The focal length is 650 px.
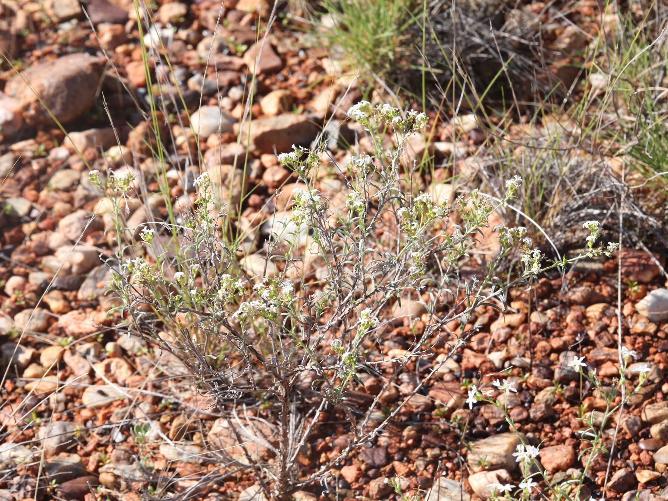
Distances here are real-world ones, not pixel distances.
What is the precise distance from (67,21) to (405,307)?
319 cm

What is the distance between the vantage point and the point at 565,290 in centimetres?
275

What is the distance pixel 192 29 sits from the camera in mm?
4205

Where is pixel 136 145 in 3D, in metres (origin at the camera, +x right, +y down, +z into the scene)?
(-1.09, -0.58, 3.59)

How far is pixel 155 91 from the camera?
387cm

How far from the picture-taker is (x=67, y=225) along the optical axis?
3.32 meters

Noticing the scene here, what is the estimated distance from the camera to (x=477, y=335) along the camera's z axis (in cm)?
270

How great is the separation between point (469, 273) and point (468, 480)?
0.94m

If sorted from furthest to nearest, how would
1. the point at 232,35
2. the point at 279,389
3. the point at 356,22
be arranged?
the point at 232,35 > the point at 356,22 > the point at 279,389

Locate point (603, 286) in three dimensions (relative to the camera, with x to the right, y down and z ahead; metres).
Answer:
(1.14, 0.15, 2.76)

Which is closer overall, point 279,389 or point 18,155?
point 279,389

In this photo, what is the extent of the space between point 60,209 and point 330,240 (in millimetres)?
2190

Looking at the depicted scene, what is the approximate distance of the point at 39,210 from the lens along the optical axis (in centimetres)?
346

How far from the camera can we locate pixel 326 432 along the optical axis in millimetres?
2469

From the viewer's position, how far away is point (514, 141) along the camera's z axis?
2.93 metres

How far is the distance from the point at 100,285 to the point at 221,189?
2.38ft

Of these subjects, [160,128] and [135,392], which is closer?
[135,392]

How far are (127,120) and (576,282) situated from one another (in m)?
2.63

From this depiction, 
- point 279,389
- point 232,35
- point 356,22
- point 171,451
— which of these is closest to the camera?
point 279,389

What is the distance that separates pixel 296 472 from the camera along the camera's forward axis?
2.19 m

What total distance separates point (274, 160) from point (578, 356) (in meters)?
1.79

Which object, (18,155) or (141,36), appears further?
(18,155)

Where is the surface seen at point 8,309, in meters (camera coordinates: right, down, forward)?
(-1.51, 0.28, 3.03)
